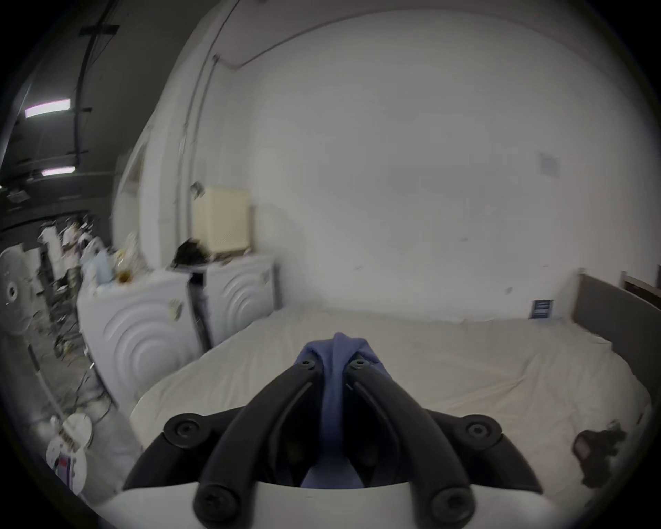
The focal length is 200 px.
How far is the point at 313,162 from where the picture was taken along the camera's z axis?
125.1 cm

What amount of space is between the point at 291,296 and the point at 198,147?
67.74 inches

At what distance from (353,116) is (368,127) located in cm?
14.8

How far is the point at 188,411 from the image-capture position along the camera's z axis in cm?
38.0

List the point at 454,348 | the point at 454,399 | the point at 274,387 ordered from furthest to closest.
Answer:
the point at 454,348, the point at 454,399, the point at 274,387

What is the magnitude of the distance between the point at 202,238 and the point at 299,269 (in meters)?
0.737

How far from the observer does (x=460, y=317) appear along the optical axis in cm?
99.9

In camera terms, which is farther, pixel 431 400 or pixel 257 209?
pixel 257 209

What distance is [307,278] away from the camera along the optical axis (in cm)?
141.5

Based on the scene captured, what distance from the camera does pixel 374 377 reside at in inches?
3.03

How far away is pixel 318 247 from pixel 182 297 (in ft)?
2.937

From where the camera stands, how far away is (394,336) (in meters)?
0.849

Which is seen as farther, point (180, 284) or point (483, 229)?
point (483, 229)

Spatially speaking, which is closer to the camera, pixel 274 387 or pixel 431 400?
pixel 274 387

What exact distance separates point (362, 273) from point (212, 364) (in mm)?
969

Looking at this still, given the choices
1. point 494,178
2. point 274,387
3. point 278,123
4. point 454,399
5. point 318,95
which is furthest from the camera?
point 278,123

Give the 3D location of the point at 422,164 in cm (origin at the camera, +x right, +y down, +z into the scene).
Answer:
(53.2, -58.7, 96.9)

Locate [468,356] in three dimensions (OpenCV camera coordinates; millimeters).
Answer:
(550, 368, 604)

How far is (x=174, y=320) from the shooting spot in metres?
0.686

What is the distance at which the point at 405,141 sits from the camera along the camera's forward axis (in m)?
0.980

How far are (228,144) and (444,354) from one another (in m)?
2.411

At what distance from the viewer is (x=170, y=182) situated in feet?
4.102

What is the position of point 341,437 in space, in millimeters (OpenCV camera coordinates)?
(5, 87, 73)
